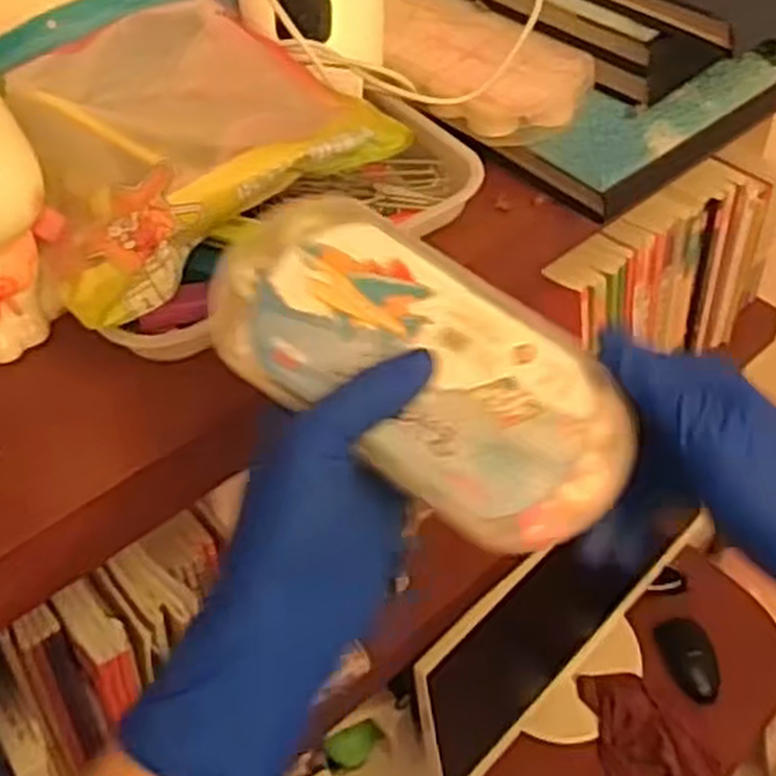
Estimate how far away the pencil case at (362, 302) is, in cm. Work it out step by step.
Edges: (233, 234), (613, 503)
True size ≈ 18.4 cm
Size in pixels = √((613 - 233)² + (503 - 234)²) = 466 px
Focal length ≈ 910 px
Depth = focal length × true size / size in pixels = 910 × 18.4 / 466 = 35.9 cm
